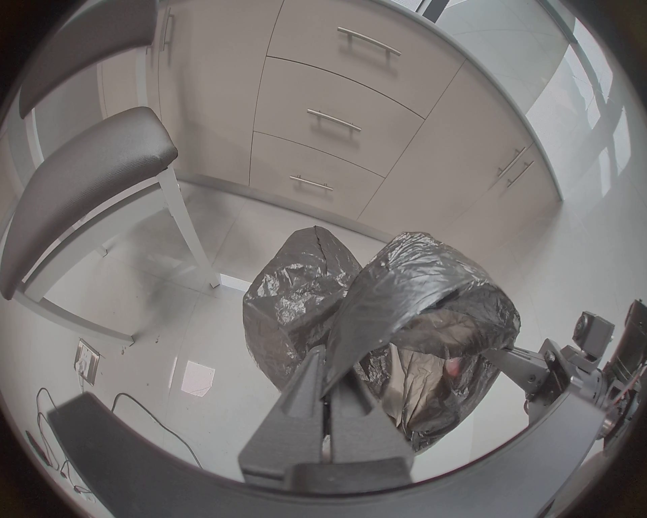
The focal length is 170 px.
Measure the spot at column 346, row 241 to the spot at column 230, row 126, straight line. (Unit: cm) 64 cm
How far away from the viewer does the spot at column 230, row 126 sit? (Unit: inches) 17 in
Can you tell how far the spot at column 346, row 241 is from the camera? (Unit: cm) 79 cm
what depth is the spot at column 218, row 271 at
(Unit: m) 0.53 m
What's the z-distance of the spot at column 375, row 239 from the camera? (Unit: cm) 87 cm
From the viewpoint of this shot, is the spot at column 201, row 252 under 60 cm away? Yes
